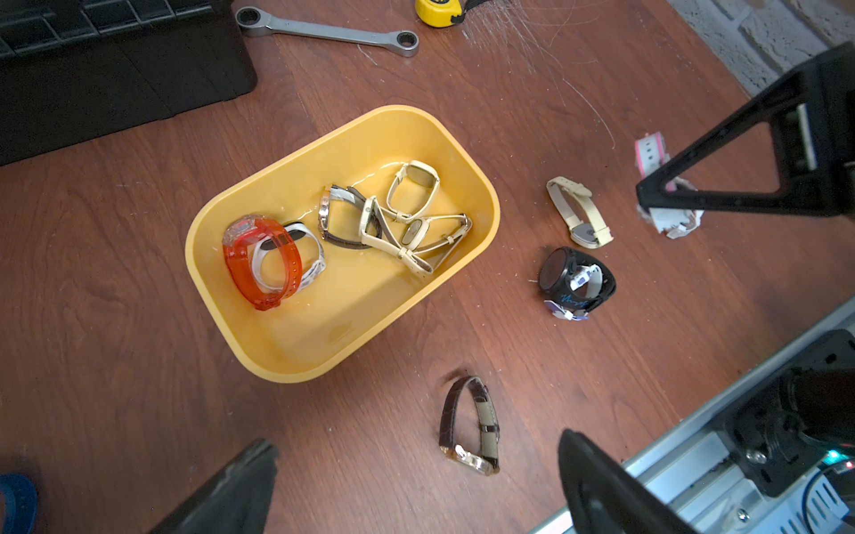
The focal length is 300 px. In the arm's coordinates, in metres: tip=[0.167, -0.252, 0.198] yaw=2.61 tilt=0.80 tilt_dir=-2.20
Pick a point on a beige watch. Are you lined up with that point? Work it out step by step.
Beige watch: pixel (579, 216)
Going straight down, the gripper lands at: (401, 401)
Offset right in the image ≈ 0.200 m
Offset up in the image ≈ 0.183 m
Image right, in the arm's axes = (cos(yaw), sin(yaw)) = (cos(2.61), sin(2.61)) = (-0.862, 0.507)
Image up, in the arm's axes = (-sin(yaw), cos(yaw)) = (-0.507, -0.862)
Move = offset right × image right + offset up × image up = 0.200 × (-0.862, 0.507) + 0.183 × (-0.507, -0.862) = (-0.265, -0.056) m
Target = tip + move = (0.167, -0.252) + (-0.265, -0.056) = (-0.098, -0.308) m
Length of the move = √((-0.265)² + (-0.056)²) = 0.271 m
Lined up (within 0.02 m)? 0.271 ≥ 0.02, so no
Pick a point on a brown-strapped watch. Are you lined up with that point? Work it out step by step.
Brown-strapped watch: pixel (472, 426)
Going straight down, the gripper lands at: (401, 401)
Offset right in the image ≈ 0.064 m
Offset up in the image ≈ -0.020 m
Image right, in the arm's axes = (cos(yaw), sin(yaw)) = (cos(2.61), sin(2.61)) = (-0.862, 0.507)
Image up, in the arm's axes = (-sin(yaw), cos(yaw)) = (-0.507, -0.862)
Move = offset right × image right + offset up × image up = 0.064 × (-0.862, 0.507) + (-0.020) × (-0.507, -0.862) = (-0.045, 0.050) m
Target = tip + move = (0.167, -0.252) + (-0.045, 0.050) = (0.122, -0.202) m
Length of the move = √((-0.045)² + 0.050²) = 0.067 m
Lined up (within 0.02 m)? 0.067 ≥ 0.02, so no
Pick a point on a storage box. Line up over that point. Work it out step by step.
Storage box: pixel (352, 297)
Going straight down, the gripper lands at: (401, 401)
Offset right in the image ≈ -0.051 m
Offset up in the image ≈ 0.089 m
Image right, in the arm's axes = (cos(yaw), sin(yaw)) = (cos(2.61), sin(2.61)) = (-0.862, 0.507)
Image up, in the arm's axes = (-sin(yaw), cos(yaw)) = (-0.507, -0.862)
Move = offset right × image right + offset up × image up = -0.051 × (-0.862, 0.507) + 0.089 × (-0.507, -0.862) = (-0.001, -0.103) m
Target = tip + move = (0.167, -0.252) + (-0.001, -0.103) = (0.166, -0.355) m
Length of the move = √((-0.001)² + (-0.103)²) = 0.103 m
Lined up before the move (within 0.02 m)? 0.103 ≥ 0.02, so no
